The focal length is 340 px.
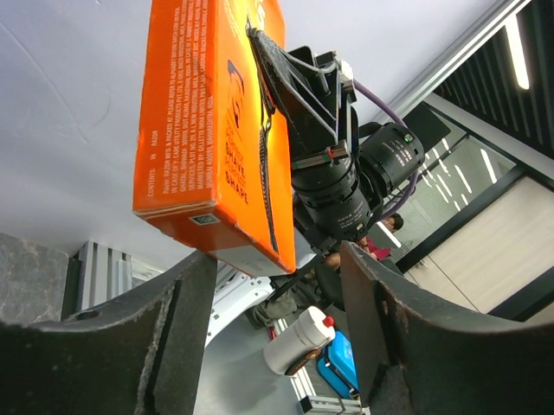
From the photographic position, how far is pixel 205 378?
62.0 centimetres

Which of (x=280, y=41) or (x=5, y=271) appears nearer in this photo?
(x=280, y=41)

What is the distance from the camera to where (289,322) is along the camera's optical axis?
40.26 inches

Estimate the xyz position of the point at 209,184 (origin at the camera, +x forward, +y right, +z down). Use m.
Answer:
(0.088, -0.019, -0.006)

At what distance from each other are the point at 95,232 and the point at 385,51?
639mm

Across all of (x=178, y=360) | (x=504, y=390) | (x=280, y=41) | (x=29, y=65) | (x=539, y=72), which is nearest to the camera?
(x=504, y=390)

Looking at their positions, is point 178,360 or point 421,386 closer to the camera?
point 421,386

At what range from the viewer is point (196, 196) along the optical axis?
0.088 meters

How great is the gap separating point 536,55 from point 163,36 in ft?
12.047

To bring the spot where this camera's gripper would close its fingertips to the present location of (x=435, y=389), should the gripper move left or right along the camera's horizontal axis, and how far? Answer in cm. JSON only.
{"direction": "right", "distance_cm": 3.0}

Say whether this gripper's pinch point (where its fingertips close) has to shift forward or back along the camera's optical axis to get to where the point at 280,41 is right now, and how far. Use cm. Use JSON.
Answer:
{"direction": "forward", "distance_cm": 7.0}

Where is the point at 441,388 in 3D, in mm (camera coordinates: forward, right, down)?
(60, 29, 32)

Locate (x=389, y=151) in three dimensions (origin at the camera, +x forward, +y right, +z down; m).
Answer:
(0.314, 0.100, -0.053)

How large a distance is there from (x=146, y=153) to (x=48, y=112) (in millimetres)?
509

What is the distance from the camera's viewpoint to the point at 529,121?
140.26 inches

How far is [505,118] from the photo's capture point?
12.774 feet

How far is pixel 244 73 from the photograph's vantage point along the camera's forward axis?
0.133 m

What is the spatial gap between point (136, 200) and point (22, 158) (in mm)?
555

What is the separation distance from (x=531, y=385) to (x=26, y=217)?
697 millimetres

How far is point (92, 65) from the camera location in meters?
0.472

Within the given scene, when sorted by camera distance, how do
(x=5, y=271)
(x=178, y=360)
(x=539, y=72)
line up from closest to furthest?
1. (x=178, y=360)
2. (x=5, y=271)
3. (x=539, y=72)

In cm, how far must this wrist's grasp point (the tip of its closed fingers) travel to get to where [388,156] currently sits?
20.3

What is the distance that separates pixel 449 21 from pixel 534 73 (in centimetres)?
316.8

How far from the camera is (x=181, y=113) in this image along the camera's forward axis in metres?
0.098

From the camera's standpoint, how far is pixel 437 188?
13.782 feet

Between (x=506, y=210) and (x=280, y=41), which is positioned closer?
(x=280, y=41)

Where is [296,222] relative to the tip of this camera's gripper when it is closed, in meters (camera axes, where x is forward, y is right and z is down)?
(0.255, 0.019, -0.002)
